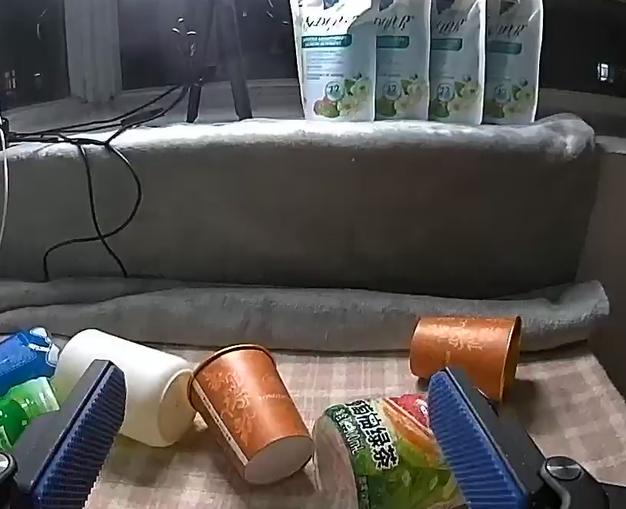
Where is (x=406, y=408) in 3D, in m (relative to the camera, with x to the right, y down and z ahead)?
(0.052, 0.084, 0.246)

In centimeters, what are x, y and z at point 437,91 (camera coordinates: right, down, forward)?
(14.5, -18.5, 50.6)

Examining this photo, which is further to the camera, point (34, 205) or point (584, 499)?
point (34, 205)

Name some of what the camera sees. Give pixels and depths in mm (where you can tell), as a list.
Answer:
- white cup [131,394]
- orange cup [251,421]: 277 mm
- clear cup [385,471]
- grey blanket roll [254,310]: 428 mm

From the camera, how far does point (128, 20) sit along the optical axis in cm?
106.2

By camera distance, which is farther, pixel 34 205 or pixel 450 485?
pixel 34 205

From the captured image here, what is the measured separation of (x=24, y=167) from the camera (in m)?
0.422

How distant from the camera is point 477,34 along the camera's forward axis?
46.4cm

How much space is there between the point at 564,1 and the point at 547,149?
930 mm

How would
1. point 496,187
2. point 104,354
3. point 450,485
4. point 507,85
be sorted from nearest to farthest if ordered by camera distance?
point 450,485
point 104,354
point 496,187
point 507,85

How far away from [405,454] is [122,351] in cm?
20.8

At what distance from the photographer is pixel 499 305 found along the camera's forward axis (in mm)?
410

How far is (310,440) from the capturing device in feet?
0.930

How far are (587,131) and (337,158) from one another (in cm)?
25.4

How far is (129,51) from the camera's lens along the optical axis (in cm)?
109.8

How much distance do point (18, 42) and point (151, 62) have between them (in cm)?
37.6

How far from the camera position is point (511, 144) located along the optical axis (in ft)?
1.321

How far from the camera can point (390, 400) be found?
0.254m
